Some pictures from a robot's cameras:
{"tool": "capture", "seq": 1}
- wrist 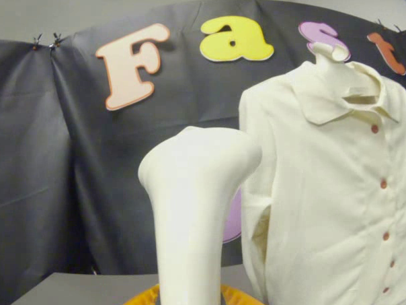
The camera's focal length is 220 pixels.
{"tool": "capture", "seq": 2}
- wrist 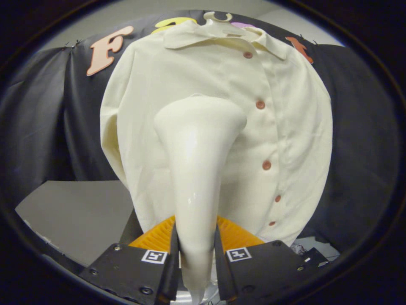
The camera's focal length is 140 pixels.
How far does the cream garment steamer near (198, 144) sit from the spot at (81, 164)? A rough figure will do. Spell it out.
sixty-nine centimetres
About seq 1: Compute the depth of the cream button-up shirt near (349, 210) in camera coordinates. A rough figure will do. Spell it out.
twenty-six centimetres
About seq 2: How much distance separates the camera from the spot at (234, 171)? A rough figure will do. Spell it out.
nineteen centimetres
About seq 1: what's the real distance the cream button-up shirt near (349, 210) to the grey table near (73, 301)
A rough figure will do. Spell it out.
fifty-two centimetres
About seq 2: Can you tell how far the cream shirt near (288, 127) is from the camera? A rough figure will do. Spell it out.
nineteen centimetres
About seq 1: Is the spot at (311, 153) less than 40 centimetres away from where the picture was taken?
yes
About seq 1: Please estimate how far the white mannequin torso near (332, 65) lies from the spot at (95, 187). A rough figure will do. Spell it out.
seventy centimetres
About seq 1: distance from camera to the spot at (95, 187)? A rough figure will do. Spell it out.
sixty-two centimetres
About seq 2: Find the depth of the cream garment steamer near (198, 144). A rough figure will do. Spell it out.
ten centimetres
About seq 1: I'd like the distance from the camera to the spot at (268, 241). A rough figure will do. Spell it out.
twenty-seven centimetres
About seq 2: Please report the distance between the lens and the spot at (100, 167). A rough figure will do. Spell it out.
fifty-four centimetres
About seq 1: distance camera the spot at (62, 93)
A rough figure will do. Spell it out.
sixty-two centimetres
